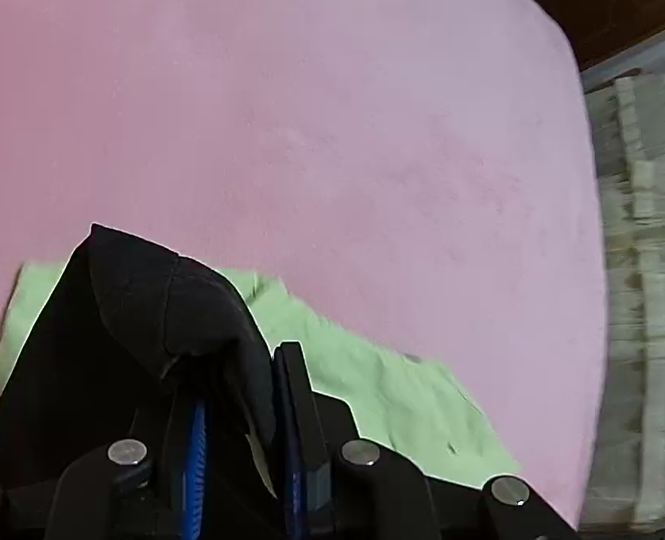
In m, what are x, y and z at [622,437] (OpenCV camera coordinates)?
(0.803, 0.454, 1.099)

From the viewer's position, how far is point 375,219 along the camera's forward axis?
501 millimetres

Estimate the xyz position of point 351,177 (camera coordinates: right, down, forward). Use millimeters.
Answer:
(21, -93, 492)

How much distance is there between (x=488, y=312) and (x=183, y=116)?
0.432m

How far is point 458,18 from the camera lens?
0.765 metres

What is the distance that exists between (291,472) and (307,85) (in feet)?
1.529

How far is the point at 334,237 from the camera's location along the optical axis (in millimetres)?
462

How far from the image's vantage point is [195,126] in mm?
388

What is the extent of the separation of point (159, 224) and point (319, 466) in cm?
31.3

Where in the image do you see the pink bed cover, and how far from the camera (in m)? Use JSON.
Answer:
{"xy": [237, 55], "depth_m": 0.431}

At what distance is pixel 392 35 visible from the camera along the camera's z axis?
1.997ft

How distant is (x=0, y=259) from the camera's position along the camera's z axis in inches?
10.59

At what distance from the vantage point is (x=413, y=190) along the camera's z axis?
55.3 cm

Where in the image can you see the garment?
(157, 302)

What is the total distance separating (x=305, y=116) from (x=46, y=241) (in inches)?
11.04

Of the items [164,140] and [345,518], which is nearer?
[345,518]

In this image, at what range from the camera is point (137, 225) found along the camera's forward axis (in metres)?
0.340

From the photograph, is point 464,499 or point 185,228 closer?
point 464,499

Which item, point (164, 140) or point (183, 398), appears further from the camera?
point (164, 140)
